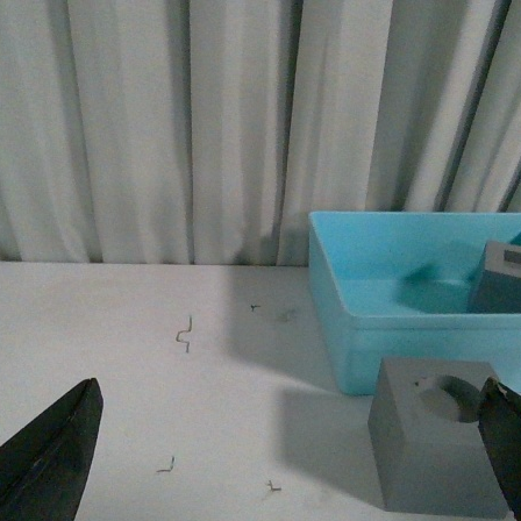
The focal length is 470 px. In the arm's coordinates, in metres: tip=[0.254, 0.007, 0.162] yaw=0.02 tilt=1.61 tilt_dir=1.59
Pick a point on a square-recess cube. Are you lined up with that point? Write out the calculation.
Square-recess cube: pixel (433, 441)
Spot straight below the gripper: below the picture
Gap right in the picture ~ 0.129 m
Gap up in the picture ~ 0.147 m
Picture right, in the arm's axes = (cos(yaw), sin(yaw)) = (cos(0.02), sin(0.02)) = (1.000, 0.020)
Picture up, in the arm's axes = (-sin(yaw), cos(yaw)) = (-0.020, 1.000)
Move = gap right * picture right + gap up * picture up = 0.129 * (1.000, 0.020) + 0.147 * (-0.020, 1.000) = (0.126, 0.150) m
Target = tip + move = (0.254, 0.007) + (0.126, 0.150) = (0.380, 0.157) m
Length of the move = sqrt(0.126**2 + 0.150**2) = 0.196 m
Lined up (within 0.02 m)? 0.196 >= 0.02, so no
